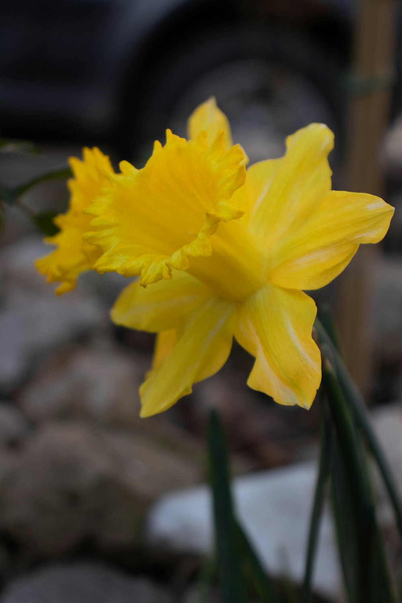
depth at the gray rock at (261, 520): 49.0 centimeters
